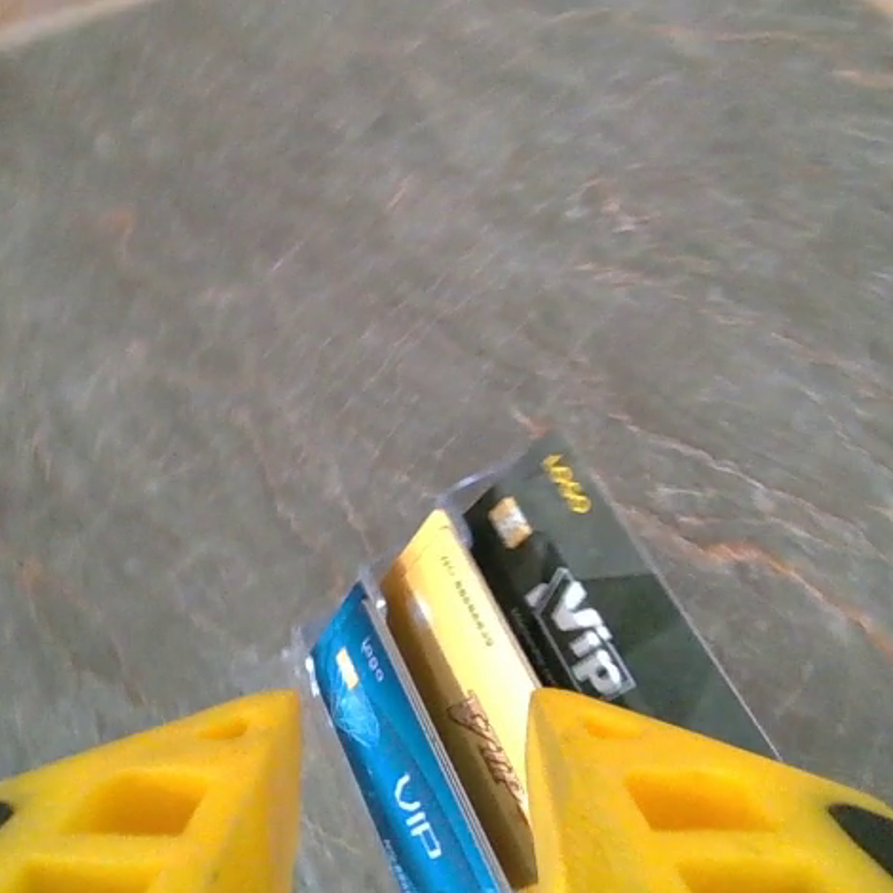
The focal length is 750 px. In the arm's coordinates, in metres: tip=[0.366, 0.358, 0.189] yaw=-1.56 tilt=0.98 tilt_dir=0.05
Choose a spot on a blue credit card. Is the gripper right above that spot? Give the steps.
Blue credit card: pixel (441, 865)
Going straight down, the gripper lands at: (439, 794)
Error right in the picture ≈ 0.000 m
Error up in the picture ≈ -0.015 m
Picture right, in the arm's axes = (cos(yaw), sin(yaw)) = (cos(-1.56), sin(-1.56)) = (0.011, -1.000)
Picture up, in the arm's axes = (-sin(yaw), cos(yaw)) = (1.000, 0.011)
Move = error right * picture right + error up * picture up = 0.000 * (0.011, -1.000) + (-0.015) * (1.000, 0.011) = (-0.015, 0.000) m
Target = tip + move = (0.366, 0.358) + (-0.015, 0.000) = (0.351, 0.358) m
Length of the move = sqrt((-0.015)^2 + 0.000^2) = 0.015 m
Lined up (within 0.02 m)? 0.015 < 0.02, so yes
